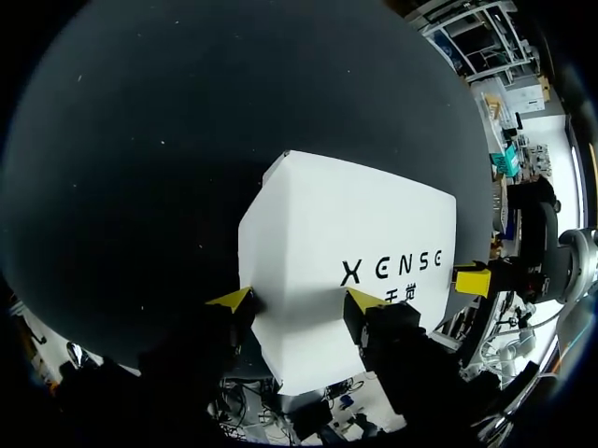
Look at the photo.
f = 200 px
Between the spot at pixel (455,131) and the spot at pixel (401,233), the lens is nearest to the spot at pixel (401,233).
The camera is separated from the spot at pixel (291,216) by 9.2 cm.
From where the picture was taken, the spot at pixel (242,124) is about 12.2 cm away.
